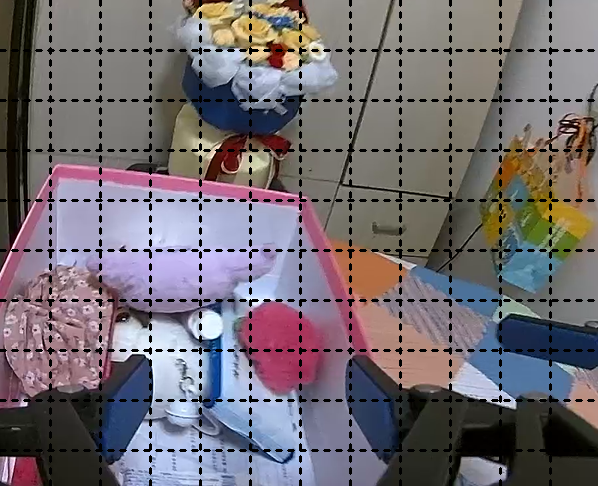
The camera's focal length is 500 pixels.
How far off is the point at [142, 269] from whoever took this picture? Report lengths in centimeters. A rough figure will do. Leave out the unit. 27
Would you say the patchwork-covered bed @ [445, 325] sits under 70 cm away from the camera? yep
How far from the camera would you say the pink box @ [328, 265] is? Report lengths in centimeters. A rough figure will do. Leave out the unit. 34
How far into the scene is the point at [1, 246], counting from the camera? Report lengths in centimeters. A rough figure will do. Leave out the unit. 112
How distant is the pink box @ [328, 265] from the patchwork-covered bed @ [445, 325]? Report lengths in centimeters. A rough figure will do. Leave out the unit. 23
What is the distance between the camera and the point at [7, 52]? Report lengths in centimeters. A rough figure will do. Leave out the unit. 100
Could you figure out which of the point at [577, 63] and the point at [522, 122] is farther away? point at [522, 122]
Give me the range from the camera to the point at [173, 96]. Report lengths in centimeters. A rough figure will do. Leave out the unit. 94
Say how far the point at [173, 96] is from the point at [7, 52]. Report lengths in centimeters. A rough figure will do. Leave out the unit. 49
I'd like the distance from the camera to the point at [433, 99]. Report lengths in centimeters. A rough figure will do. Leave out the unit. 111
